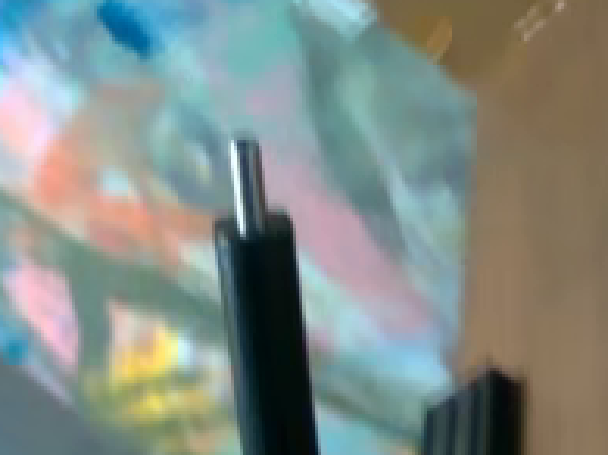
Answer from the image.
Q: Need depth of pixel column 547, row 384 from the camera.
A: It's about 54.7 centimeters away.
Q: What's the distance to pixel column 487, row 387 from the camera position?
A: 56.5 centimeters, roughly.
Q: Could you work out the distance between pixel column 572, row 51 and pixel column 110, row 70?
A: Roughly 43.4 centimeters in a straight line.
